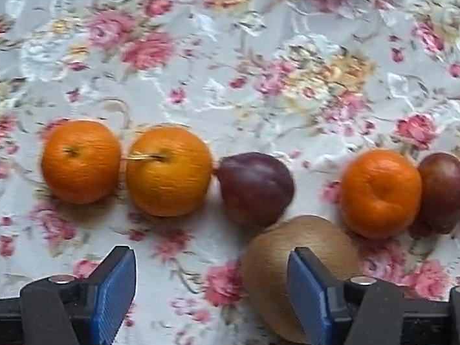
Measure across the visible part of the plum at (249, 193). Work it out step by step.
Physical size ≈ 3.4 cm
Opposite edges: (221, 200), (294, 183)
Size in the image = √((294 - 221)² + (200 - 183)²) = 75 px
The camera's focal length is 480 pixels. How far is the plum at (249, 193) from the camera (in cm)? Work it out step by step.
Distance = focal length · physical size / size in the image = 480 · 3.4 / 75 = 21.8 cm
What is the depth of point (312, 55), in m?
0.270
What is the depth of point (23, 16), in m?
0.270
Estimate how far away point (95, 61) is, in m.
0.260
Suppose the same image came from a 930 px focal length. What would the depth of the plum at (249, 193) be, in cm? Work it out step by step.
Distance = focal length · physical size / size in the image = 930 · 3.4 / 75 = 42.2 cm
